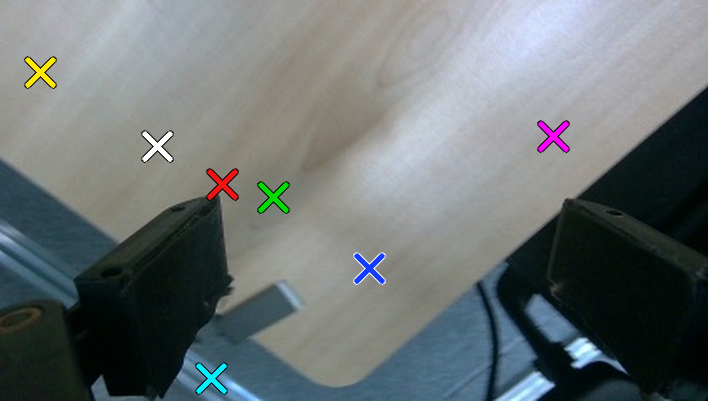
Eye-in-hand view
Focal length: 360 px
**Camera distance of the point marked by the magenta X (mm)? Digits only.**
191

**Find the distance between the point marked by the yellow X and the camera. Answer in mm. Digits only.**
165

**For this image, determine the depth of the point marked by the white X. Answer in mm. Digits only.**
179

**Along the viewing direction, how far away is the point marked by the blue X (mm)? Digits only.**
208

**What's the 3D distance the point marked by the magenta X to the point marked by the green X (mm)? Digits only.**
152

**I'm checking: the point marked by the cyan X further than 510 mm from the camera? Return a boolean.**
True

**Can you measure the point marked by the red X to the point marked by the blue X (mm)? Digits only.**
92

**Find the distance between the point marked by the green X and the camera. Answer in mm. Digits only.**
191

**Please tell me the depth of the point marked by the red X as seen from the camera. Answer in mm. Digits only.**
187

